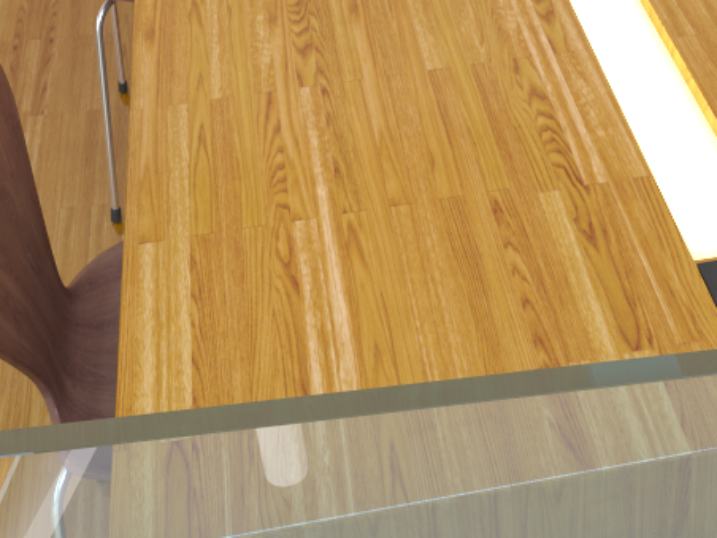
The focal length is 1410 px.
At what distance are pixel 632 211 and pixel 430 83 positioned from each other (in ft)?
1.05

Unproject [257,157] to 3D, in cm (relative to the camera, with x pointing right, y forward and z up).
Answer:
(-10, 148, 12)

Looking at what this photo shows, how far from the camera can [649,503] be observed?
1.02 metres

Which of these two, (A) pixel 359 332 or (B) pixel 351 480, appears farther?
(A) pixel 359 332

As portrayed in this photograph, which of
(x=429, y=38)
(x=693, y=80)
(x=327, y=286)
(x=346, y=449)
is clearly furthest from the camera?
(x=429, y=38)

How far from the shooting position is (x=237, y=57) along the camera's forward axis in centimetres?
164

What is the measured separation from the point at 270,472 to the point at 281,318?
0.32 m

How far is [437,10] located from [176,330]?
1.95ft

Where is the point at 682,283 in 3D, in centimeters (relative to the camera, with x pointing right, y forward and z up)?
(29, 126, -1)

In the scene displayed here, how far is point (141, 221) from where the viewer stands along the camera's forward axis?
141 centimetres

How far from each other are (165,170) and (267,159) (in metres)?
0.10

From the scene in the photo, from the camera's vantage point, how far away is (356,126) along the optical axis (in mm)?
1505

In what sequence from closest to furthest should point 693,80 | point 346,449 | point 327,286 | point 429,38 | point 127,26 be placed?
point 346,449 → point 327,286 → point 693,80 → point 429,38 → point 127,26

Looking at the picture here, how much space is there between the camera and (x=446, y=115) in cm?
151

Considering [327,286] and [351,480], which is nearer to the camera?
[351,480]

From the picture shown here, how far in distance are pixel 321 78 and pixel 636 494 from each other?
2.39 feet

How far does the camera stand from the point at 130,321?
1.30m

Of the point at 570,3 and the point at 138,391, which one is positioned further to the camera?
the point at 570,3

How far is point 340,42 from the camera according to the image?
5.39 feet

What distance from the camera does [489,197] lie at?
1.39 m

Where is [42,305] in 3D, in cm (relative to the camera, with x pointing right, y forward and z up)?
(-33, 155, -4)

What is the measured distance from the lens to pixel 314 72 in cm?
160

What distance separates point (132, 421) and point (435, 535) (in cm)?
23
